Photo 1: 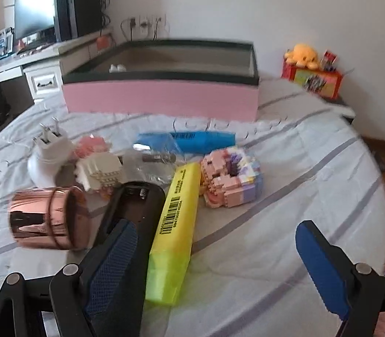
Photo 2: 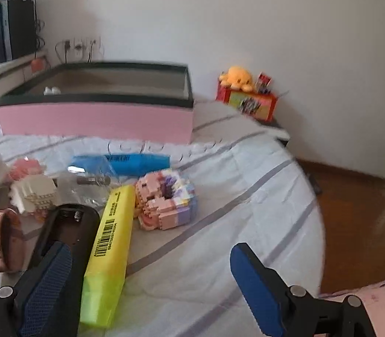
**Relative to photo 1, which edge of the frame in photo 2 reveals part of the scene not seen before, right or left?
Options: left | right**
right

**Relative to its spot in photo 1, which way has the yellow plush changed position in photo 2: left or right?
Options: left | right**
left

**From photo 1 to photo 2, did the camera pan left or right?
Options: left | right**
right

